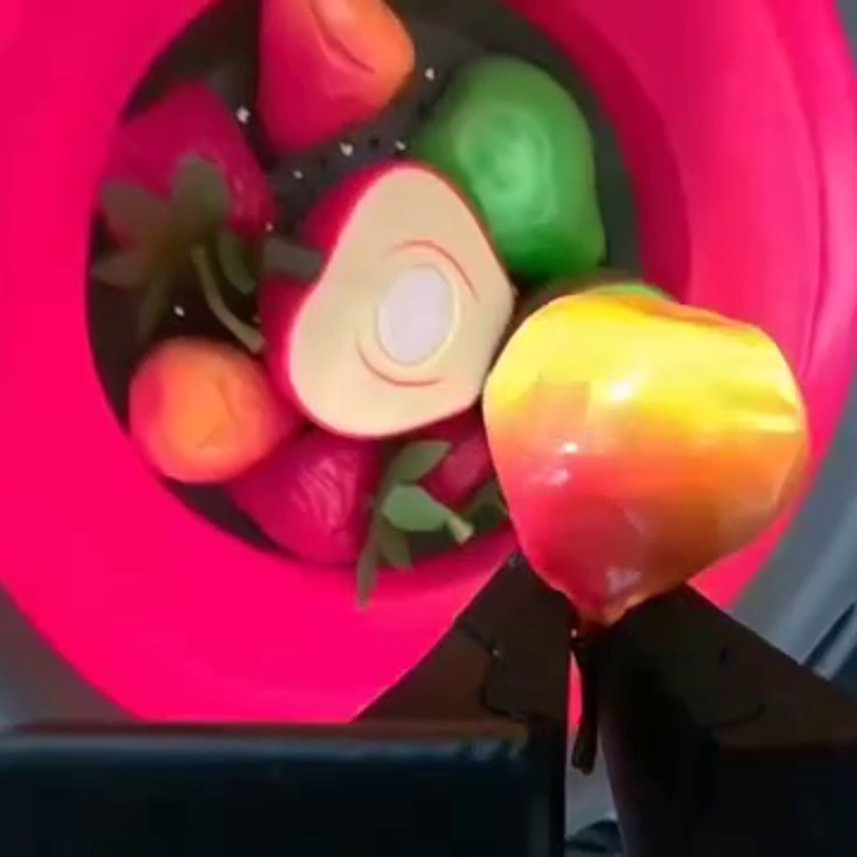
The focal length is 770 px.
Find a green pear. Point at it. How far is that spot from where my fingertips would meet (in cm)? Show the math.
Where the fingertips would meet: at (566, 569), depth ≈ 11.0 cm
Green pear: at (515, 167), depth ≈ 17.2 cm
Forward = object depth − fingertip depth = 17.2 − 11.0 = 6.2 cm
Right of the fingertips ≈ -0.6 cm
Down from the fingertips ≈ -7.9 cm
Total distance = √(forward² + right² + down²) = √(6.2² + (-0.6)² + (-7.9)²) = 10.1 cm
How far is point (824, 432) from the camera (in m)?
0.19
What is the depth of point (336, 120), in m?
0.15
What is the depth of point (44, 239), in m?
0.12
